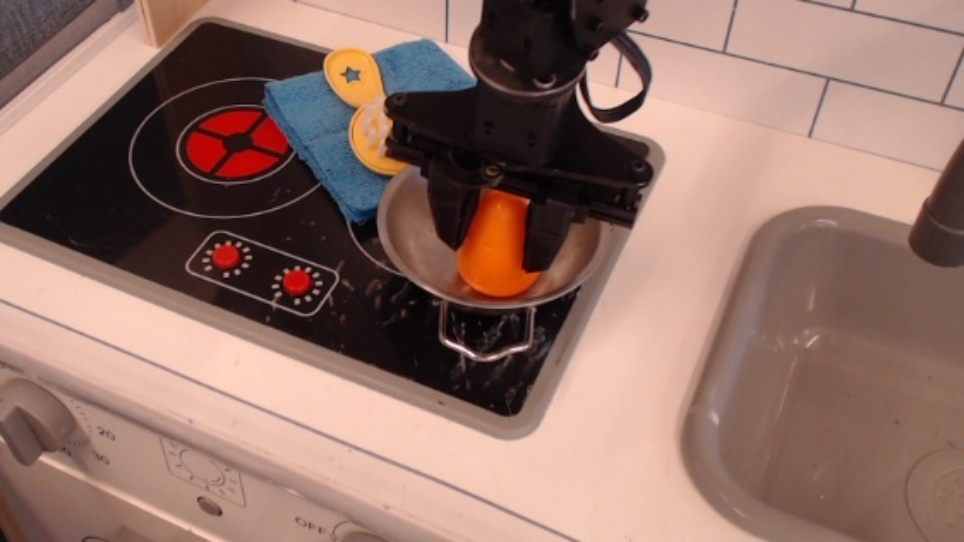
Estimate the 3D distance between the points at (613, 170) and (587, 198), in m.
0.02
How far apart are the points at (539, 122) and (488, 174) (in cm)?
4.7
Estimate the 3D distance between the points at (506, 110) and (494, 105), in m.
0.005
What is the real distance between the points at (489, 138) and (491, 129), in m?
0.005
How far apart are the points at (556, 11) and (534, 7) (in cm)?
0.7
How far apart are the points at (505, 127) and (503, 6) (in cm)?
5.3
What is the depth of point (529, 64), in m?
0.34
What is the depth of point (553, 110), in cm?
35.6
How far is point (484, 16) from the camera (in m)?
0.34
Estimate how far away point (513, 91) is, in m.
0.34
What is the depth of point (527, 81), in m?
0.34
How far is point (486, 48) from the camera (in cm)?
35.0
